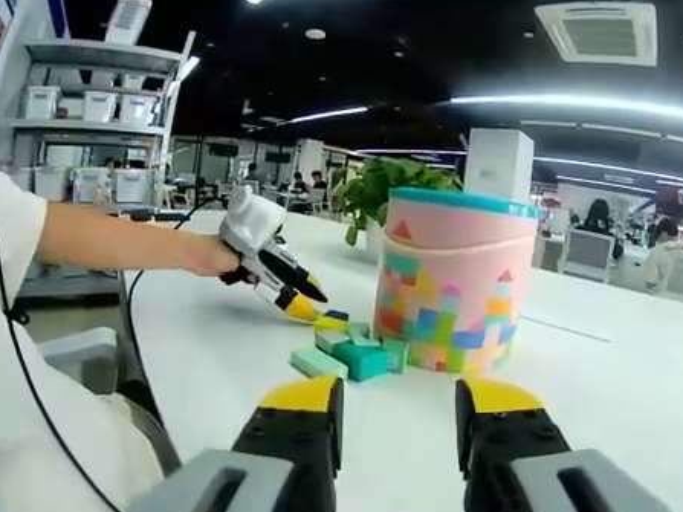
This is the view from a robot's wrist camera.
the spot at pixel (422, 176) depth value (m) = 0.79
the spot at pixel (482, 330) distance to camera (m) = 0.33
true distance the spot at pixel (482, 330) to the spot at pixel (188, 405) (m) = 0.31
relative depth the spot at pixel (556, 181) wrt the spot at pixel (188, 405) (m) = 4.59
range to the spot at pixel (156, 142) (m) = 2.18
depth of the spot at pixel (231, 51) (m) = 3.51
dist the spot at pixel (604, 145) to the spot at pixel (556, 181) (m) = 1.20
straight-line distance the spot at pixel (156, 142) to the spot at pixel (231, 51) (m) = 2.25
